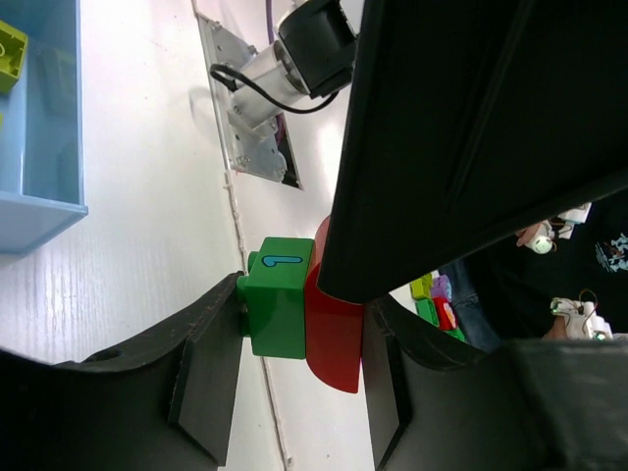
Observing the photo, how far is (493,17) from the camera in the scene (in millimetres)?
61

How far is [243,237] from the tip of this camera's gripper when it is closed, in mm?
246

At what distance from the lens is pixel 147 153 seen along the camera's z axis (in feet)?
1.071

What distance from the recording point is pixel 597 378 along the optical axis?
32 millimetres

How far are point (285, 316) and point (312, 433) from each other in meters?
0.294

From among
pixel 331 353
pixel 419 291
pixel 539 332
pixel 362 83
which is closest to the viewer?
pixel 362 83

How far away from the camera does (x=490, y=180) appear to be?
0.073 m

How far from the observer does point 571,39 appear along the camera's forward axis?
6.1 cm

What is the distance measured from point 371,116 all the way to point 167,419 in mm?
69

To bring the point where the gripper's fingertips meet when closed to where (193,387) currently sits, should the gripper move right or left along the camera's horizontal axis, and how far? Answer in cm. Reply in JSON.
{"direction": "left", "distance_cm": 2.1}

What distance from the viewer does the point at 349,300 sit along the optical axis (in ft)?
0.313

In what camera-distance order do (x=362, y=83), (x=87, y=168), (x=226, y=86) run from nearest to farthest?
(x=362, y=83) → (x=87, y=168) → (x=226, y=86)

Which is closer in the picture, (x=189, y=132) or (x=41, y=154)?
(x=41, y=154)

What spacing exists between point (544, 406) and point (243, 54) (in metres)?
0.534

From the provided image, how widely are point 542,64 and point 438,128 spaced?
0.063 feet

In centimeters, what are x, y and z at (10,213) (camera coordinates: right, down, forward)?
(-14.2, -1.0, 17.6)

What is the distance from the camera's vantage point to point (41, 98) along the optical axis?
244mm

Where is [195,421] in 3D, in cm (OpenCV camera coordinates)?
(-2.7, 4.2, 8.6)

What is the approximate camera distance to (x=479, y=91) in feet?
0.222

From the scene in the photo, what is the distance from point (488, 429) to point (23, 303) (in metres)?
0.258

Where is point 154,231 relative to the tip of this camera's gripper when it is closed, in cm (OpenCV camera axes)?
(-12.4, -2.2, 15.8)

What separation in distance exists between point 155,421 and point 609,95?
0.309 feet

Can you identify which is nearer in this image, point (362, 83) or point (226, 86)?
point (362, 83)

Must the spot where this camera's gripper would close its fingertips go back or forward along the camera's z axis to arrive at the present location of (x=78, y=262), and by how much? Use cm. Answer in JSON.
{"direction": "forward", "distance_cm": 10.1}

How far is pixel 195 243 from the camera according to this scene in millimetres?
337

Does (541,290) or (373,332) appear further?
(541,290)

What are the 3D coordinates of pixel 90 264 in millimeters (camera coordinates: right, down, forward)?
(-153, 19, 257)
